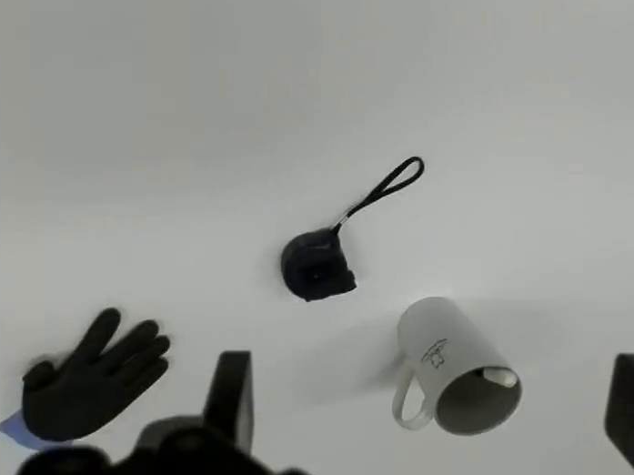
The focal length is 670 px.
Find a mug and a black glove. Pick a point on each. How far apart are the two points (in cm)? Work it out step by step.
Mug: pixel (470, 391), depth: about 64.3 cm
Black glove: pixel (77, 396), depth: about 63.8 cm
Difference across the image: about 37.7 cm
Depth difference = 64.3 - 63.8 = 0.5 cm
Total distance = sqrt(difference across the image^2 + depth difference^2) = sqrt(37.7^2 + 0.5^2) = 37.7 cm
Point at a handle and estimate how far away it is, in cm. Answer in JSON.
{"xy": [421, 419], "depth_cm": 63.7}
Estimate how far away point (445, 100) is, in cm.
57.7
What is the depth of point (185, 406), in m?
0.701
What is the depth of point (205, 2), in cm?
49.5
